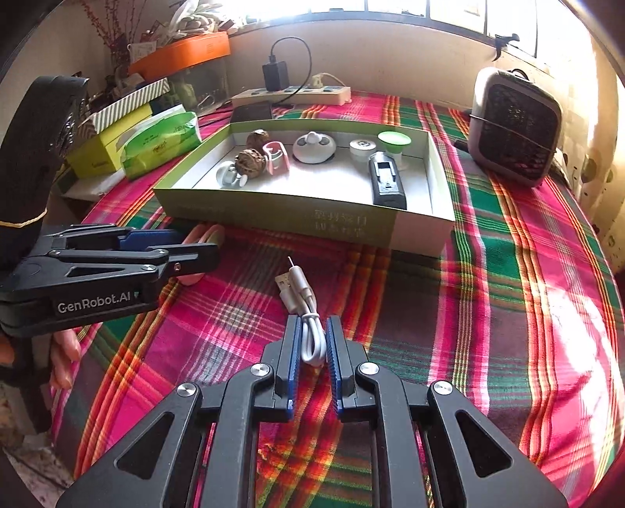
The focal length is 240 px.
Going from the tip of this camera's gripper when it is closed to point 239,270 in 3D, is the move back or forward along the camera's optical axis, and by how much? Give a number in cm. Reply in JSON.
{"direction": "forward", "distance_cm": 3.0}

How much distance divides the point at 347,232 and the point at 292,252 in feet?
0.130

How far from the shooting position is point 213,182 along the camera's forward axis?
228mm

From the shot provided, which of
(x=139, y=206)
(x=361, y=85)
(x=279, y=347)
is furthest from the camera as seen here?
(x=361, y=85)

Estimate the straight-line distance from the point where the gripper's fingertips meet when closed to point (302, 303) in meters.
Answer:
0.015

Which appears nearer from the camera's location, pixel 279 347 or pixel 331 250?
pixel 279 347

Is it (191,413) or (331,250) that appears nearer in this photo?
(191,413)

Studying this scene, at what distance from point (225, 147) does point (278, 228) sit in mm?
171

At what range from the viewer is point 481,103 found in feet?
0.562

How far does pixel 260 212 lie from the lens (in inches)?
6.44

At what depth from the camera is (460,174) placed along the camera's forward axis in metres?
0.214

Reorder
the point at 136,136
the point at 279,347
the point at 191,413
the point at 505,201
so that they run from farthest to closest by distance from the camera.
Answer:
1. the point at 136,136
2. the point at 505,201
3. the point at 279,347
4. the point at 191,413

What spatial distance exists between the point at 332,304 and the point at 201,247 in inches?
3.40

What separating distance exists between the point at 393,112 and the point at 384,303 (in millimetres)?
366

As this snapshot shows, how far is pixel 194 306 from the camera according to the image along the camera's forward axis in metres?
0.143

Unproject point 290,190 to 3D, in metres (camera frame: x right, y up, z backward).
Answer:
(-0.018, 0.064, -0.206)

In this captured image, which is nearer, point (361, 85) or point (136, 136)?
point (136, 136)

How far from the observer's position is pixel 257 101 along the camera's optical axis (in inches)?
16.14

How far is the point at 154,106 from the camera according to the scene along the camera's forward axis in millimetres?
434

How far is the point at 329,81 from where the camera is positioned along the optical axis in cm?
42.5

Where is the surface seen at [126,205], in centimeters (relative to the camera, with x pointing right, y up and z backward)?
(-23.9, 7.3, -23.8)

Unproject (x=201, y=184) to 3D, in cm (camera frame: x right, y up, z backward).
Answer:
(-11.6, 8.3, -22.9)

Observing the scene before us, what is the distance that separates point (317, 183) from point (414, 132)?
11.9 cm

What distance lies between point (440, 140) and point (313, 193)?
217 mm

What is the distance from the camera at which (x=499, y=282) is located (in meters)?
0.133

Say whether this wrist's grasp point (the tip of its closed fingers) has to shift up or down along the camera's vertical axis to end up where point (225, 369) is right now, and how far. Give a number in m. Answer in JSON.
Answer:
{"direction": "down", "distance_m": 0.022}

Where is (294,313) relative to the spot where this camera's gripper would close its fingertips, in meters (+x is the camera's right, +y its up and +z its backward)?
(-0.010, 0.008, -0.002)
